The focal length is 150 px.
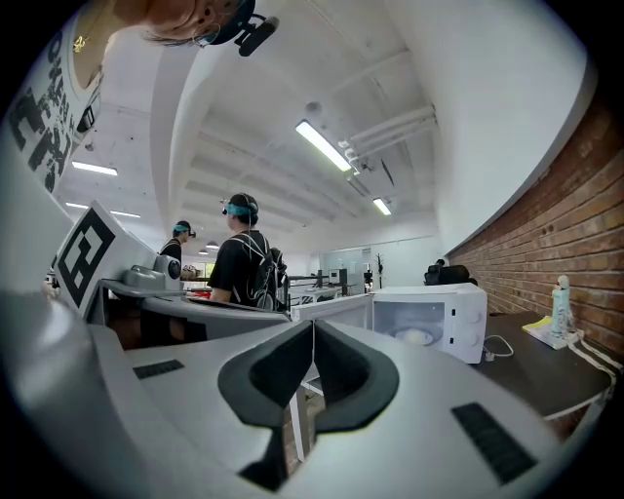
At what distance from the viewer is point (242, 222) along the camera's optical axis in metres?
0.953

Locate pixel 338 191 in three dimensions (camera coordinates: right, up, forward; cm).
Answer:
(73.5, 164.6, 414.1)

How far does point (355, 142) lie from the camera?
1.754 meters

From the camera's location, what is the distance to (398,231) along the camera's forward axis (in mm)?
4638

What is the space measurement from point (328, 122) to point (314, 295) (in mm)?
2954

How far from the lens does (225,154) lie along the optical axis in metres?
2.466

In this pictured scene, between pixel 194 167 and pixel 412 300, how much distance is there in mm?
4217

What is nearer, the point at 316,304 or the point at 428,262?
the point at 316,304

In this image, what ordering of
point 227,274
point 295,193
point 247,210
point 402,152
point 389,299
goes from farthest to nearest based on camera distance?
1. point 295,193
2. point 402,152
3. point 247,210
4. point 227,274
5. point 389,299

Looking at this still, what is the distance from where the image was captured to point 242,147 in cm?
230.7

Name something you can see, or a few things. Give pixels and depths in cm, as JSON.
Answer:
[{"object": "plate", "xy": [416, 335], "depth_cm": 46.9}]

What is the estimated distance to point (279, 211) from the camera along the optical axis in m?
4.986

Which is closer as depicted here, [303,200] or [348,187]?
[348,187]

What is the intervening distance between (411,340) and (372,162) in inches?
108.26

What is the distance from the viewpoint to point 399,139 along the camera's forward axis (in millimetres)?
1547

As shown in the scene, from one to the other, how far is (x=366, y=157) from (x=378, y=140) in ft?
2.327

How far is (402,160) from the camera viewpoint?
2.415m

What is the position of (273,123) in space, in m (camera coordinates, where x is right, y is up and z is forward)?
(-0.638, 1.958, 1.865)
